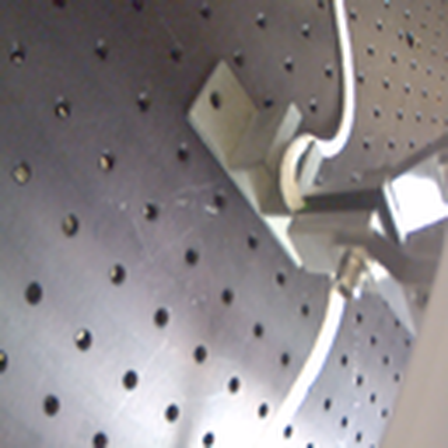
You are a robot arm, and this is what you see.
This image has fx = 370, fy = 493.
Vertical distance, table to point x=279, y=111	0.022 meters.
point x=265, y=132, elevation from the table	0.019 meters.
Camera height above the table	0.145 meters.
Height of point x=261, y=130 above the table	0.016 meters.
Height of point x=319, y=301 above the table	0.000 meters.
